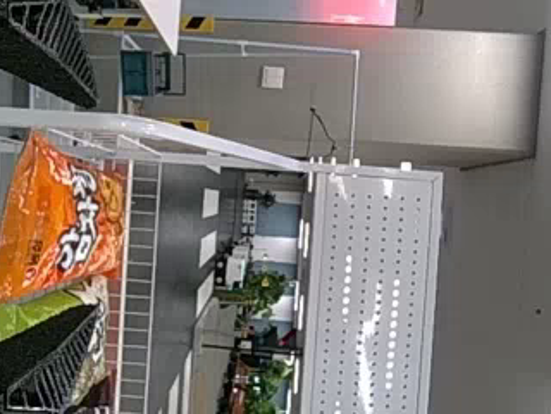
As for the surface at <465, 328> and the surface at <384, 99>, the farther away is the surface at <465, 328>.
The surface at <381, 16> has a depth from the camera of 2.52 m.
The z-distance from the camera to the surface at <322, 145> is 2.17 m.
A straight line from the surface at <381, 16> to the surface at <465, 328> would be 2.25 m long.
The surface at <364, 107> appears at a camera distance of 2.20 m.
